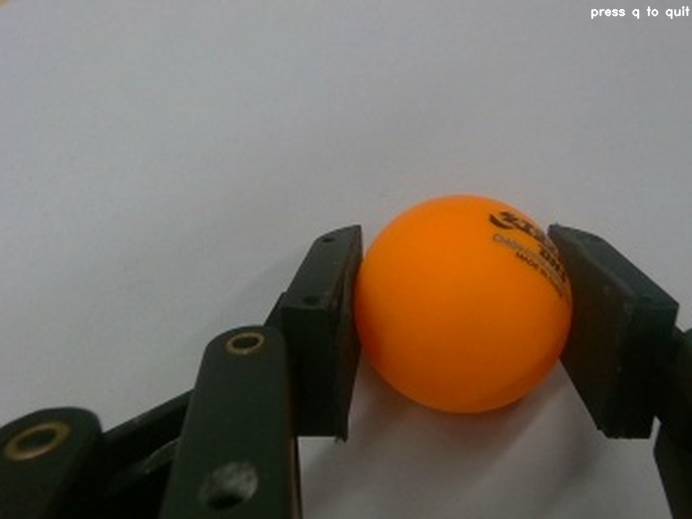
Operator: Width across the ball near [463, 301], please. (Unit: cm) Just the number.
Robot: 3.4
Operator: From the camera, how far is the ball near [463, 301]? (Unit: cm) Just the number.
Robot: 6.5
